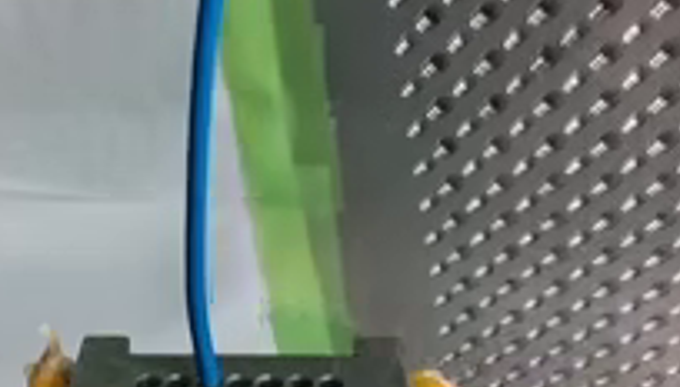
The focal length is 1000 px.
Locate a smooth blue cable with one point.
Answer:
[201, 158]

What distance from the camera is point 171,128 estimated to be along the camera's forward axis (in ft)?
1.443

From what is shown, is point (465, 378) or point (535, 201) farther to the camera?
point (465, 378)

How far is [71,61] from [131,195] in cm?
7.4

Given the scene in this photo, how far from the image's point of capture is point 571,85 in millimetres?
390

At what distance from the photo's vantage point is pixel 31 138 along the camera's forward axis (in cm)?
47.1

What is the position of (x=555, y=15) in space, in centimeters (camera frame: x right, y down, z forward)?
(7.5, -6.2, 37.0)

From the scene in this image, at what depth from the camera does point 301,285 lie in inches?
19.16

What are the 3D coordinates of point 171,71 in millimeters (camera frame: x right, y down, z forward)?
(-70, -51, 419)

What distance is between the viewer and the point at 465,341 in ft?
1.611

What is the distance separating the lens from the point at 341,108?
0.413 meters

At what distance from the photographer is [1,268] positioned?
54.2 centimetres

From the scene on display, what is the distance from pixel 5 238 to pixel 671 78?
1.110 ft

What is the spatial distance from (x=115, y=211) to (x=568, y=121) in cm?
21.8

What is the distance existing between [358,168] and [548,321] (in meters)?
0.118

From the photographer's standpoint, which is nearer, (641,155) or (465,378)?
(641,155)

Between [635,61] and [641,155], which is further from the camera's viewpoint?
[641,155]

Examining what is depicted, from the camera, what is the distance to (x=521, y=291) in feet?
1.511
